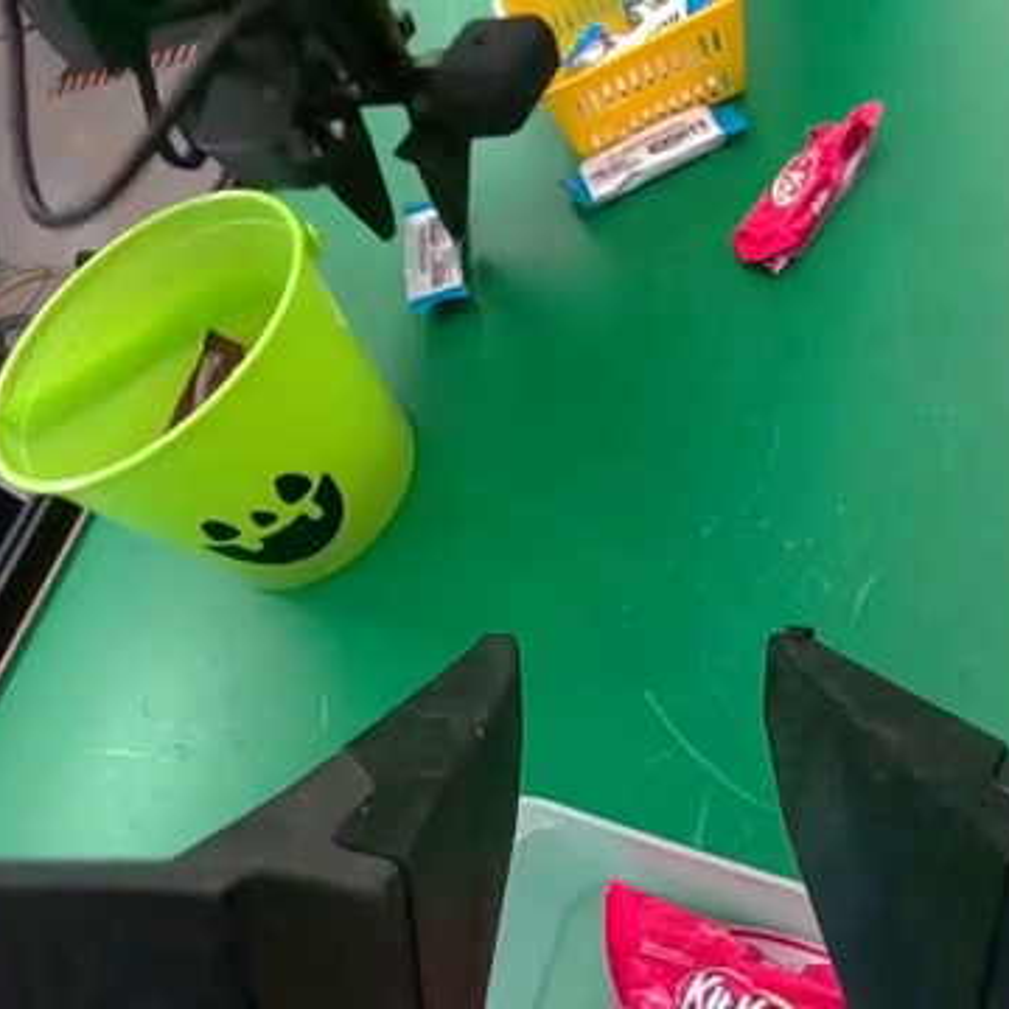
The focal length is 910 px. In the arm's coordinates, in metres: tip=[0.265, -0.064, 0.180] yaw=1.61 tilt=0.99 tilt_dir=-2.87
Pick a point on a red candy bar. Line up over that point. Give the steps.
Red candy bar: at (769, 239)
Where the gripper would land: (820, 936)
Gap right in the picture ≈ 0.024 m, ignoring height (the point only appears left of the landing spot because of the viewpoint)
Gap up in the picture ≈ 0.271 m
Picture right, in the arm's axes = (cos(yaw), sin(yaw)) = (cos(1.61), sin(1.61)) = (-0.039, 0.999)
Picture up, in the arm's axes = (-sin(yaw), cos(yaw)) = (-0.999, -0.039)
Move = gap right × picture right + gap up × picture up = 0.024 × (-0.039, 0.999) + 0.271 × (-0.999, -0.039) = (-0.272, 0.013) m
Target = tip + move = (0.265, -0.064) + (-0.272, 0.013) = (-0.007, -0.051) m
Distance to move = √((-0.272)² + 0.013²) = 0.272 m
Lined up to begin with (within 0.02 m)? 0.272 ≥ 0.02, so no
